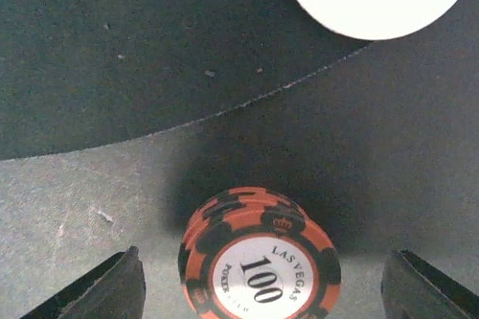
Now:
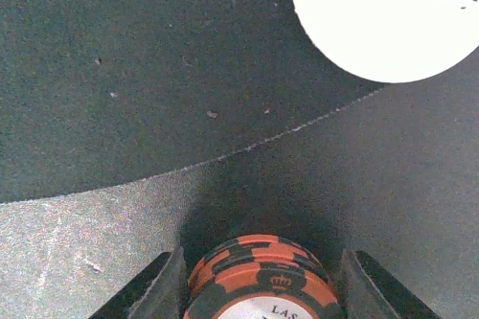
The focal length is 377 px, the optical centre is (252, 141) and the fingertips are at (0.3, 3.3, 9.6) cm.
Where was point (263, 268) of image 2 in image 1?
[267, 210]
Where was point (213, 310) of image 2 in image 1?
[219, 246]
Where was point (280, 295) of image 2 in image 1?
[280, 237]
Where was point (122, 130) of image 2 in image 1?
[129, 89]
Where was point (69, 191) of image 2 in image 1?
[83, 146]
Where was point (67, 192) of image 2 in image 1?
[82, 147]
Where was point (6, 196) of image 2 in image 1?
[28, 152]
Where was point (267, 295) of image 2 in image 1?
[269, 236]
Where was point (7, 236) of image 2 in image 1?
[30, 189]
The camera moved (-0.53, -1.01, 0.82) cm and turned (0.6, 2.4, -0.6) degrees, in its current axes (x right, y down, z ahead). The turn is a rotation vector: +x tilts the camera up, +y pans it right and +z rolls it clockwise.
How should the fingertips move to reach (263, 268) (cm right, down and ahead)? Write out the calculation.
Same point in image 1: (267, 210)
Lens distortion: small
With the camera's turn undone = (267, 210) rotated by (-0.6, -2.4, 0.6) degrees = (250, 214)
Parallax in y = 214 - 268 = -54 px
Pixels from centre = 214 - 141 = 73 px
Depth = (focal length * move down - pixels from centre * move ahead) / parallax = (377 * (-1.01) - 73 * 0.82) / (-54) = (-380.77 - 59.86) / (-54) = -440.63 / (-54) = 8.2 cm
Right of the camera = (x - centre x) * depth / focal length = (263 - 252) * 8.2 / 377 = 0.2 cm
Down from the camera = (y - centre y) * depth / focal length = (268 - 141) * 8.2 / 377 = 2.8 cm
Offset = (right, down, depth) - fingertips = (0.2, 2.8, 8.2) - (0.3, 3.3, 9.6) = (-0.1, -0.5, -1.4) cm
Would closing now pinch that exact spot? maybe
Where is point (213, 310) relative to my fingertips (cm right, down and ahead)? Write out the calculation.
Same point in image 1: (219, 246)
Lens distortion: small
With the camera's turn undone = (219, 246) rotated by (-0.6, -2.4, 0.6) degrees = (202, 250)
Parallax in y = 250 - 310 = -60 px
Pixels from centre = 250 - 141 = 109 px
Depth = (focal length * move down - pixels from centre * move ahead) / parallax = (377 * (-1.01) - 109 * 0.82) / (-60) = (-380.77 - 89.38) / (-60) = -470.15 / (-60) = 7.8 cm
Right of the camera = (x - centre x) * depth / focal length = (213 - 252) * 7.8 / 377 = -0.8 cm
Down from the camera = (y - centre y) * depth / focal length = (310 - 141) * 7.8 / 377 = 3.5 cm
Offset = (right, down, depth) - fingertips = (-0.8, 3.5, 7.8) - (0.3, 3.3, 9.6) = (-1.1, 0.2, -1.8) cm
Would closing now pinch that exact spot? yes
